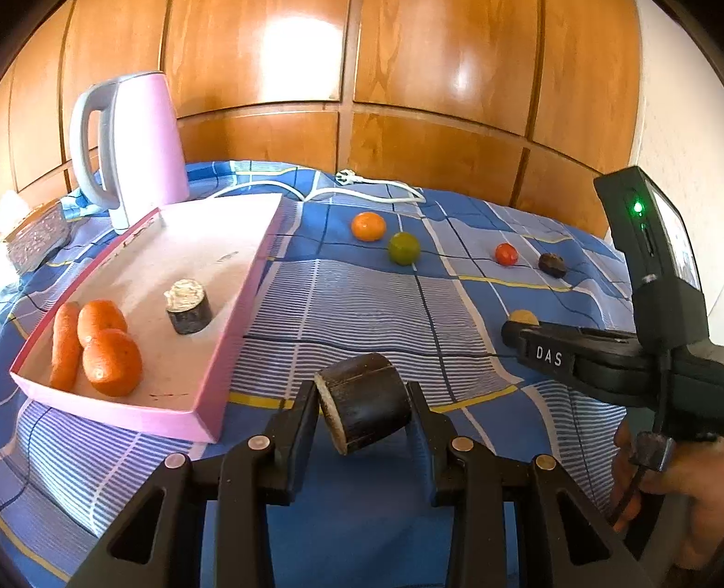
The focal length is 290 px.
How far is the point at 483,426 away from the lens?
0.441 feet

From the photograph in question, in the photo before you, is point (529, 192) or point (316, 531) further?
point (529, 192)

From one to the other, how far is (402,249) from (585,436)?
0.22 m

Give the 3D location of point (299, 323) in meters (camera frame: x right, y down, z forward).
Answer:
(-0.043, 0.020, 0.189)

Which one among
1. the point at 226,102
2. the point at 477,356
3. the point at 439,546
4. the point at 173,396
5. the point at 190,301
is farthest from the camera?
the point at 226,102

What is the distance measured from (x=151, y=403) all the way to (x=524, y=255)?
17.07 inches

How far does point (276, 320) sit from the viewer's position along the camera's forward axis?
7.46 inches

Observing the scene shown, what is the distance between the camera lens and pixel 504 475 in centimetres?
6.2

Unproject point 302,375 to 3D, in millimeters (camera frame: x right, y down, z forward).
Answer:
(-34, 46, 154)

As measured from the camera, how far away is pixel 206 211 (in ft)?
1.04

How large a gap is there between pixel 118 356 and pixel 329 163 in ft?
1.63

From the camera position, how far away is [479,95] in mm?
426

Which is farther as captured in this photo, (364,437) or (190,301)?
(190,301)

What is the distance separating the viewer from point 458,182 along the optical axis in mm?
539

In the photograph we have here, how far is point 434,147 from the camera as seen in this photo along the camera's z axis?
0.49 metres

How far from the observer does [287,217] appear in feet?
1.12

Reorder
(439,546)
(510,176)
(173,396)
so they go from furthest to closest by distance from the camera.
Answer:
(510,176) → (173,396) → (439,546)

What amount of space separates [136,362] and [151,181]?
1.023 feet

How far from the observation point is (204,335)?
0.550ft

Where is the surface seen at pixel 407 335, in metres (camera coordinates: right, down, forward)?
(0.032, 0.028, 0.194)

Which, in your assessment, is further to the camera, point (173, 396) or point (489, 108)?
point (489, 108)

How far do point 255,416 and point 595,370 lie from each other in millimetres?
157

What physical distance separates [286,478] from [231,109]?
59.2cm
